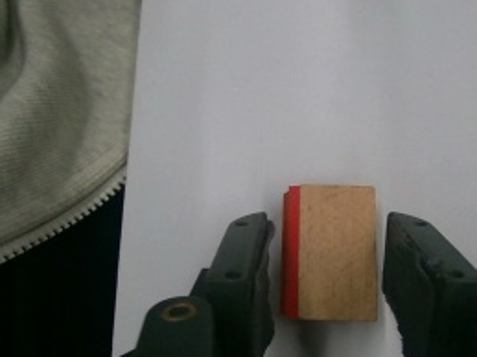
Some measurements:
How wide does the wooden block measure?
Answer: 2.3 cm
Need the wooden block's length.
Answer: 3.4 cm
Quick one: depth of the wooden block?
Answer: 10.3 cm
